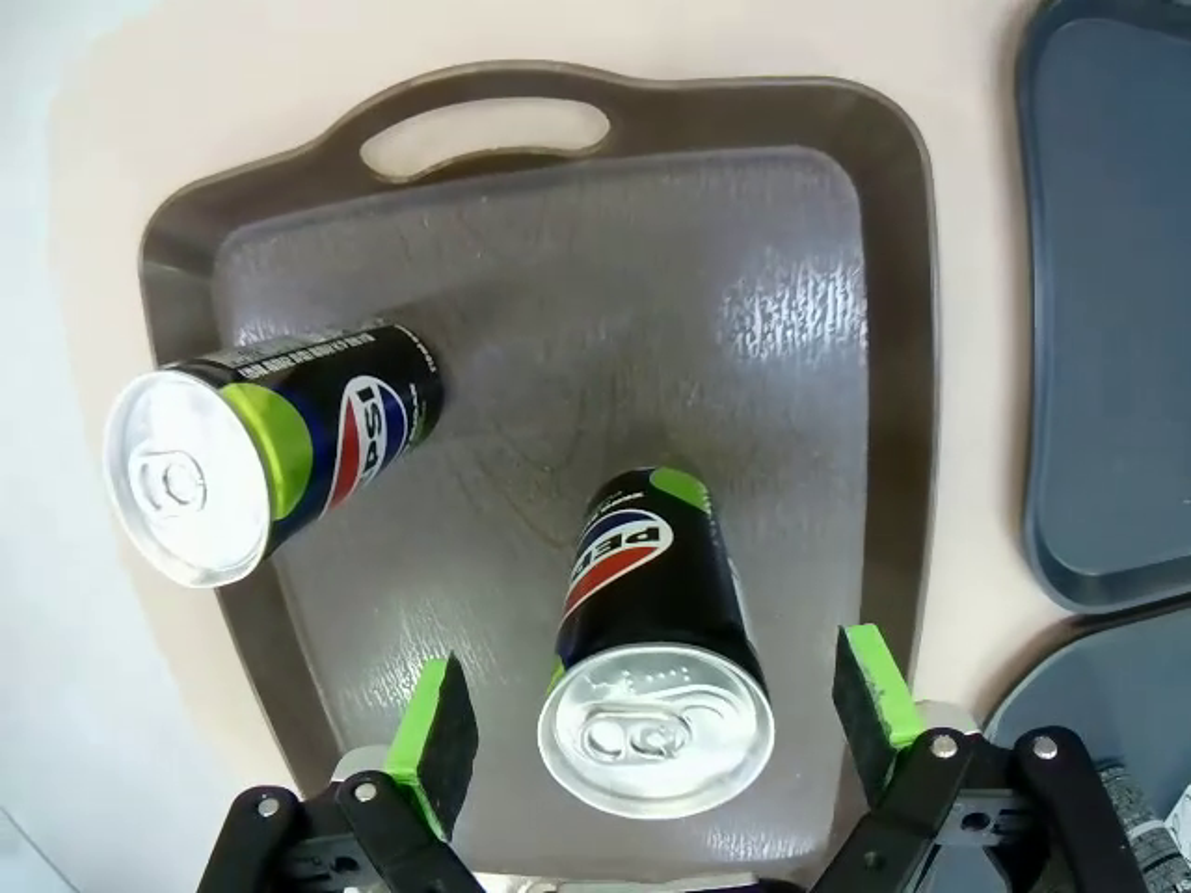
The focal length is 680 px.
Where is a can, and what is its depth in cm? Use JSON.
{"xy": [655, 724], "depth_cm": 13.7}
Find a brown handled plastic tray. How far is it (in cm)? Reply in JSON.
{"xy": [696, 293], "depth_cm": 22.2}
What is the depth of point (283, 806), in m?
0.088
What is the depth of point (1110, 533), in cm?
23.2
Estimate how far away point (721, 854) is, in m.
0.308
